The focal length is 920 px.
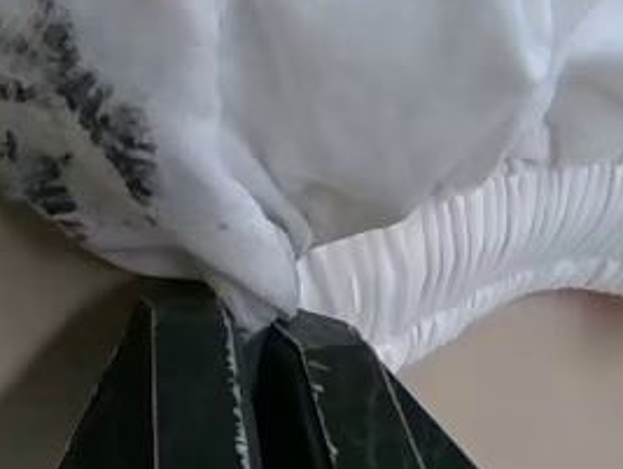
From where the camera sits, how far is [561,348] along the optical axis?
0.535 ft

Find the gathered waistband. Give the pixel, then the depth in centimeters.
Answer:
(600, 229), 12.8 centimeters

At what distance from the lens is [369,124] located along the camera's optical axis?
77mm

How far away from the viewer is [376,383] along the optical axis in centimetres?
7.4

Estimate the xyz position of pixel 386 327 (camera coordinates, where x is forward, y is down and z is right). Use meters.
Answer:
(0.110, 0.011, 0.008)

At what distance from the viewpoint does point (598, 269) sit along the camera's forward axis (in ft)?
0.458

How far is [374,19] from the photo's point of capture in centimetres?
7.2

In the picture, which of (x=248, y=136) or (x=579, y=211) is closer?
(x=248, y=136)

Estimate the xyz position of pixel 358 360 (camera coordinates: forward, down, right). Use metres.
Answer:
(0.075, 0.010, 0.004)

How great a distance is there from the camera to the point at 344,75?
74 mm

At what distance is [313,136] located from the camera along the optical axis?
0.077m

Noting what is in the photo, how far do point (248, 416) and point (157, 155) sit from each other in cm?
2.1

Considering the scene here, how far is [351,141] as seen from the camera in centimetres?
7.8

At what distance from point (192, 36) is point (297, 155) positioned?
1.5 centimetres
